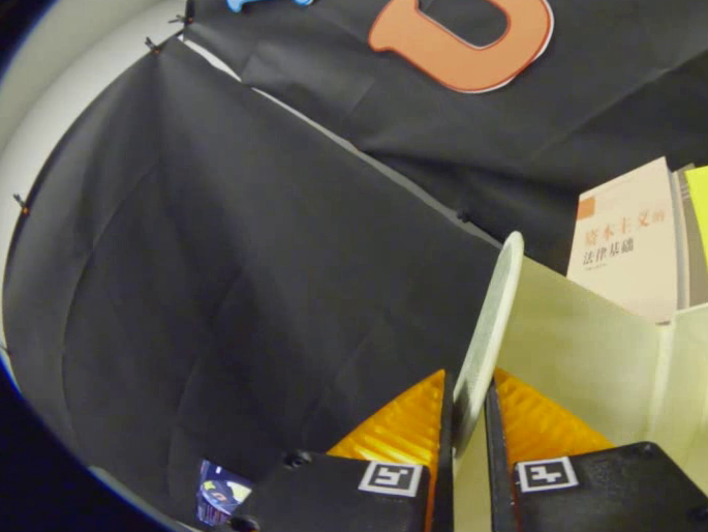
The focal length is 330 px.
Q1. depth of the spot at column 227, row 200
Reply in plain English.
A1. About 69.0 cm from the camera.

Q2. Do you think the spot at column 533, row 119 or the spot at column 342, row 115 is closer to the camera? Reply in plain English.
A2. Closer: the spot at column 533, row 119

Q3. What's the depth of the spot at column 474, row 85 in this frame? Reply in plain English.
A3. About 47.5 cm from the camera.

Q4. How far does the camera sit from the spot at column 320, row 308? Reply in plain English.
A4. Its depth is about 69.6 cm.

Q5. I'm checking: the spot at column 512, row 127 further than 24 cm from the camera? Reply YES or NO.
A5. YES.

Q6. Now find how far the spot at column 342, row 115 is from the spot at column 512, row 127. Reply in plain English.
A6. It's about 38.1 cm.

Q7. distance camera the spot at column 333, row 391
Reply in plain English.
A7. The spot at column 333, row 391 sits about 68.0 cm away.

